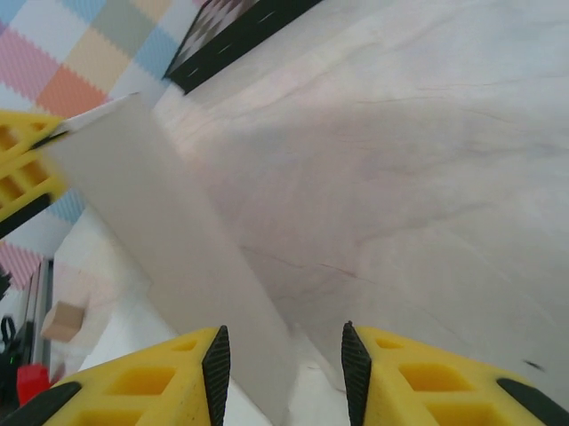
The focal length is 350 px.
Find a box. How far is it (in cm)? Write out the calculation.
Position in the image: (64, 319)
Edges: (57, 340), (68, 304)
Size in the image = sqrt((68 - 57)^2 + (340 - 304)^2) = 38 px
Actual size: about 4.0 cm
Depth = focal length * actual size / size in the image = 350 * 4.0 / 38 = 36.8 cm
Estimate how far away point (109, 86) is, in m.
0.684
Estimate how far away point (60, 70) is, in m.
0.635
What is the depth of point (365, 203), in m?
0.192
